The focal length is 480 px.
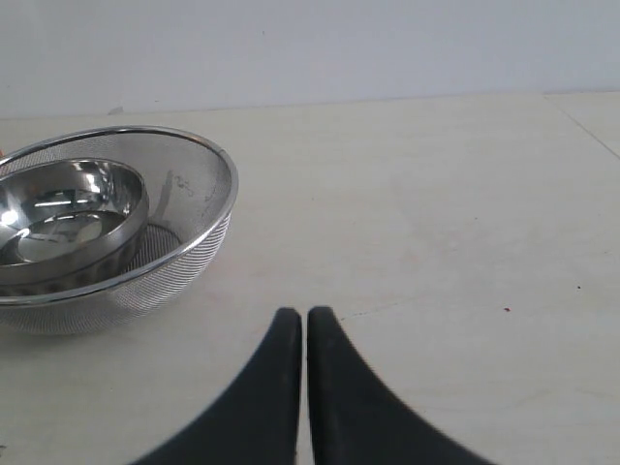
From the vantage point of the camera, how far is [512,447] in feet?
0.883

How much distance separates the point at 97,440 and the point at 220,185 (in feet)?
0.676

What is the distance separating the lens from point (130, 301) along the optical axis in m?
0.295

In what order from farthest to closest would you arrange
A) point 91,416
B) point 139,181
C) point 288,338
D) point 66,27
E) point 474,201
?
point 66,27 → point 474,201 → point 139,181 → point 91,416 → point 288,338

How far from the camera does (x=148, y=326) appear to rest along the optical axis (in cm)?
34.9

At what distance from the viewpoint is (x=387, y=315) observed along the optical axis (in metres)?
0.351

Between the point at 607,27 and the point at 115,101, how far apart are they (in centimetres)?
67.5

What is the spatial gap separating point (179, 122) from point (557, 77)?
0.533 meters

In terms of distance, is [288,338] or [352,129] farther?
[352,129]

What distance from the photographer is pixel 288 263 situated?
0.402 metres

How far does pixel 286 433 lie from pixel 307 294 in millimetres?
307

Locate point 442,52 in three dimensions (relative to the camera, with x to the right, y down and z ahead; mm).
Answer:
(181, -217, 653)

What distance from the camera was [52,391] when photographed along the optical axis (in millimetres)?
307

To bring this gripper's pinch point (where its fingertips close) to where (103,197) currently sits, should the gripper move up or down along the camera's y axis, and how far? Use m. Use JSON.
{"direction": "up", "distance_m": 0.045}

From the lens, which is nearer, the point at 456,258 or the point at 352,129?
the point at 456,258

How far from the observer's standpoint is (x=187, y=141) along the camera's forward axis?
437 millimetres

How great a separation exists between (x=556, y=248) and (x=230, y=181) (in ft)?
0.920

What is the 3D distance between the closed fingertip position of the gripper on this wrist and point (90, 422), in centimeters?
23.3

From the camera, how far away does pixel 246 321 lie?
0.351 meters

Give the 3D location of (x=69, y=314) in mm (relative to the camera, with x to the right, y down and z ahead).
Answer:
(-138, 59, 279)

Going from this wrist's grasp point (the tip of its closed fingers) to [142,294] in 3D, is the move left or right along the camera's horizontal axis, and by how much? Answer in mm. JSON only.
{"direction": "left", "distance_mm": 102}

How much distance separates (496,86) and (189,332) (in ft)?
1.841

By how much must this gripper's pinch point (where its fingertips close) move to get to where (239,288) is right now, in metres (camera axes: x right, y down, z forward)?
(-0.054, 0.028, 0.260)

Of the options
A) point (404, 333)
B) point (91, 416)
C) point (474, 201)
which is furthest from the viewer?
point (474, 201)

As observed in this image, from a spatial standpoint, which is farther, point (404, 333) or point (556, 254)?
point (556, 254)

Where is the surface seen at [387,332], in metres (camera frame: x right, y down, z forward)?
(0.056, 0.085, 0.339)

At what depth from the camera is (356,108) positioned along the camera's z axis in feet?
2.211
